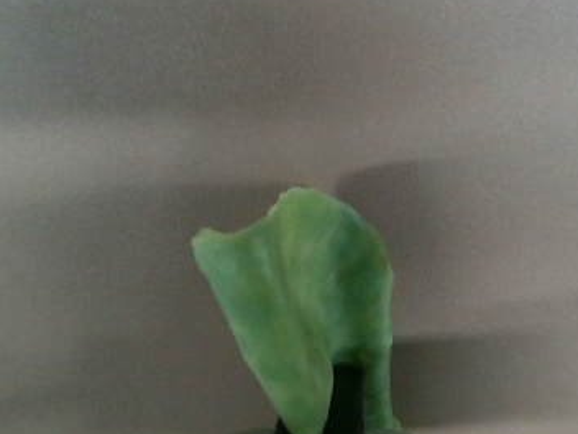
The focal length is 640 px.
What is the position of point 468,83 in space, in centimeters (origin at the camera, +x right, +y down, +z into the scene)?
(3.8, -2.8, 12.8)

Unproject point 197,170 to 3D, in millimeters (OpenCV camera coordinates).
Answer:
(-20, -10, 142)

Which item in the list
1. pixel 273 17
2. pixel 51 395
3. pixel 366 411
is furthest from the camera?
pixel 51 395

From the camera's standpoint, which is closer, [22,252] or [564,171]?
[564,171]

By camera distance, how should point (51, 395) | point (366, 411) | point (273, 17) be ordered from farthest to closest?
point (51, 395) → point (366, 411) → point (273, 17)

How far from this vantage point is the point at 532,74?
0.126 meters

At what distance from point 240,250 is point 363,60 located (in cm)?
4.6

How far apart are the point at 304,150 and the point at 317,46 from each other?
22 millimetres

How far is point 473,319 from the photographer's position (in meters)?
0.150

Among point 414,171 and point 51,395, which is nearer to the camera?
point 414,171

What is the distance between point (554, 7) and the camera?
0.120 meters

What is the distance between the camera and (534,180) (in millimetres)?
135

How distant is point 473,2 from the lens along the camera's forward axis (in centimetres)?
12.2

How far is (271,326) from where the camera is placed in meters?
0.134

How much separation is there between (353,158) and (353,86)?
0.016 meters

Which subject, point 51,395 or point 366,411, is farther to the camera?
point 51,395

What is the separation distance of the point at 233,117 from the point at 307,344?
0.166ft

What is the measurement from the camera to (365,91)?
131 mm

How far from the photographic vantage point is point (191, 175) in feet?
0.468

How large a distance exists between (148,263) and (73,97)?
0.041m

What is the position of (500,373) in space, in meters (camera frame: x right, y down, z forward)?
(0.052, 0.039, 0.155)

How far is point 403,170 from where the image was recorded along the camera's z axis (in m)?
0.137
